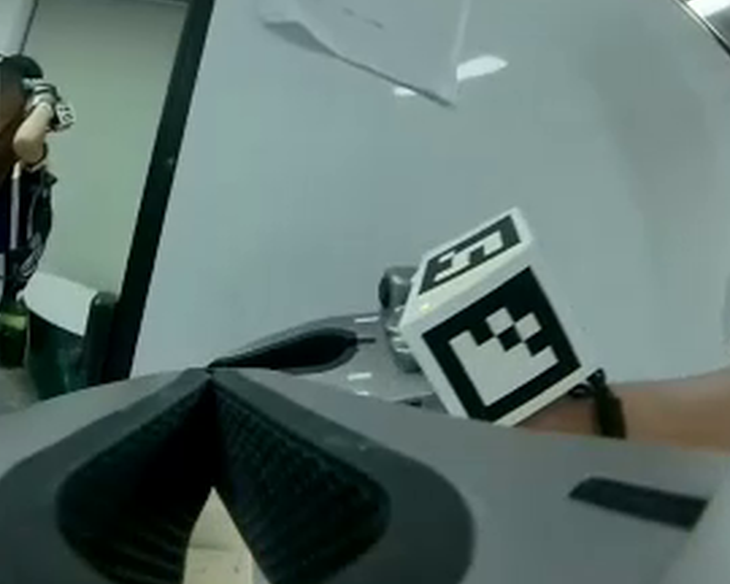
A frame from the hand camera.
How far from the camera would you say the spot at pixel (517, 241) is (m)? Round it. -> 0.18m
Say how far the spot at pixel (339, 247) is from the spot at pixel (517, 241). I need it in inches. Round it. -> 8in
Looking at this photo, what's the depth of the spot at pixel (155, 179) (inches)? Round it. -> 11in
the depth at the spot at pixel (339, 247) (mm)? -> 355mm
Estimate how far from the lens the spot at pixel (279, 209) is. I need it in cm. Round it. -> 32cm
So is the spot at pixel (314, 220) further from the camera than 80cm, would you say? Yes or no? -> No
